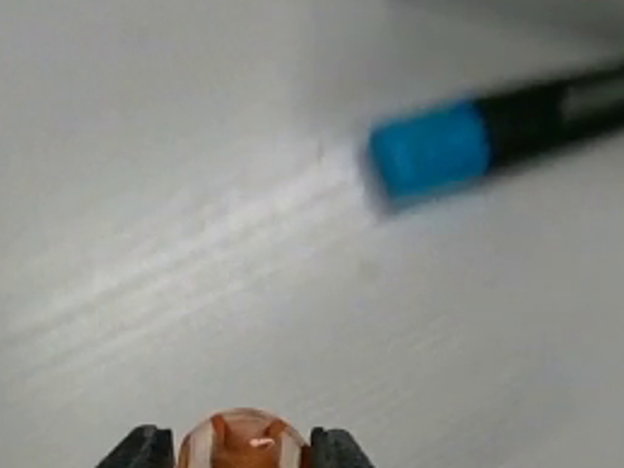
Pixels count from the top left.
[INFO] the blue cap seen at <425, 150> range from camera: 297 mm
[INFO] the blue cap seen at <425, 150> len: 36 mm
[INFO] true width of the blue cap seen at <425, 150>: 24 mm
